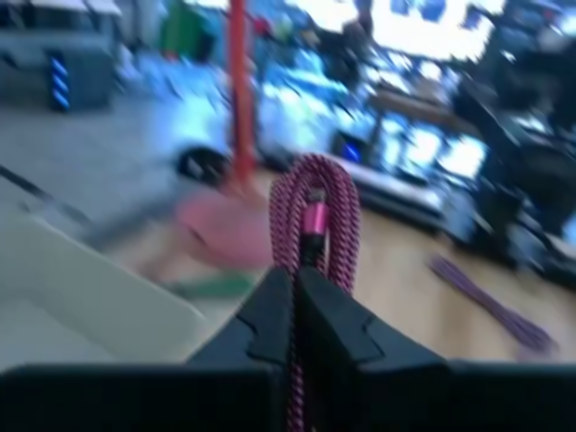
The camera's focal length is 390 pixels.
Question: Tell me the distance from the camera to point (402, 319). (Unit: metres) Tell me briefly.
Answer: 0.405 meters.

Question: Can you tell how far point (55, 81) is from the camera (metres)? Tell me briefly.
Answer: 2.897 meters, roughly.

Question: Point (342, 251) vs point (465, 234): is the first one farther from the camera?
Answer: No

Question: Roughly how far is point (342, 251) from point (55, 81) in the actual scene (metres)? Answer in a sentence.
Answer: My estimate is 3.494 meters.

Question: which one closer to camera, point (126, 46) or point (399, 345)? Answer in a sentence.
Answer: Point (399, 345) is closer to the camera.

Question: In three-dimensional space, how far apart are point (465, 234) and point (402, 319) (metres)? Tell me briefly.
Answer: Somewhere around 0.228 meters.

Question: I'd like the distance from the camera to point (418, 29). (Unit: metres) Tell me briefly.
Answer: Roughly 3.302 meters from the viewpoint.

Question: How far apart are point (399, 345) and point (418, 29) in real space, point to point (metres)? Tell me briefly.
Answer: About 3.747 meters apart.

